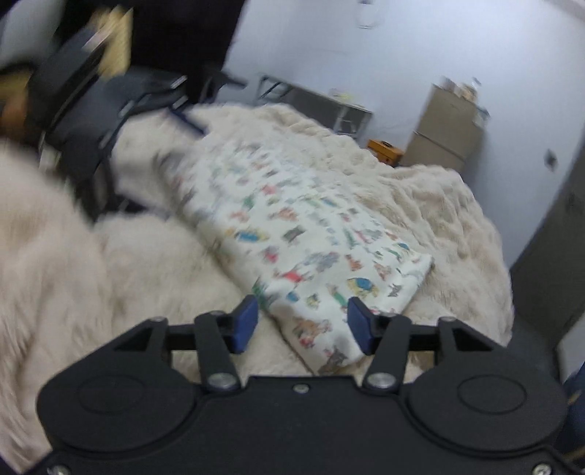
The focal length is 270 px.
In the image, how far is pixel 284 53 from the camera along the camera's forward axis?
2546 millimetres

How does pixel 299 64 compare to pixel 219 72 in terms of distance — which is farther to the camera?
pixel 299 64

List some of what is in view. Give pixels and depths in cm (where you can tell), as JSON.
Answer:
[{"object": "tan cabinet", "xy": [450, 128], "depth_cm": 141.7}, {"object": "blanket", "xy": [110, 274]}, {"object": "orange box", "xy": [384, 148], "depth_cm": 179.8}, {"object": "desk", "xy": [322, 106]}, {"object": "garment", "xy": [311, 227]}]

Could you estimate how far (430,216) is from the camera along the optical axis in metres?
0.582

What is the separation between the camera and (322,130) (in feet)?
4.381

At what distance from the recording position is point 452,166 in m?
1.485

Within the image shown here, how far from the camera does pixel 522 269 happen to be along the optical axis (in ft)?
5.381

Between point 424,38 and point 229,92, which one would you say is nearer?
point 424,38

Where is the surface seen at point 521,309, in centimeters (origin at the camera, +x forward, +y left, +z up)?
(167.6, -183.1, -58.6)

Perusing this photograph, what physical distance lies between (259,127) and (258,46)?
2126 millimetres

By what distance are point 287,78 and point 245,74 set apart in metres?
0.458

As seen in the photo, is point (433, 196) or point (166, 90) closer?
point (166, 90)

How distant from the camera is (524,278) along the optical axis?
1635 mm

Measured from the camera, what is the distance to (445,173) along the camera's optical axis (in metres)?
0.725

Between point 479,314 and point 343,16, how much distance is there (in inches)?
114.81

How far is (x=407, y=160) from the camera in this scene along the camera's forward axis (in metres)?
1.654

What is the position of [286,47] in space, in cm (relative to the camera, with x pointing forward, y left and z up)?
(251.5, 18.9, 217.0)

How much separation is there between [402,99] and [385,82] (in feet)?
0.752
